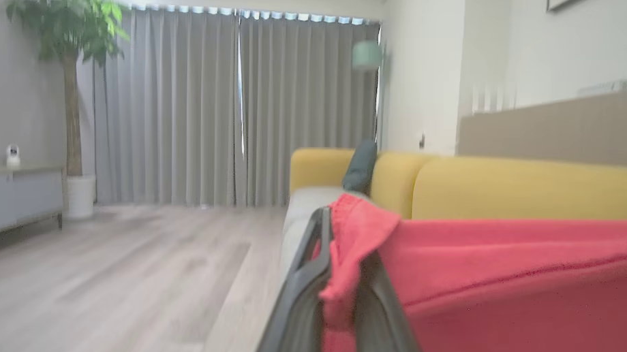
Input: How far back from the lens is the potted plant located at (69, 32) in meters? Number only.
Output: 2.69
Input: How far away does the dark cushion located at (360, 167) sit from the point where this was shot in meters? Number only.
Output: 2.48
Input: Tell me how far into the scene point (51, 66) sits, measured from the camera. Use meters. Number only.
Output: 2.92
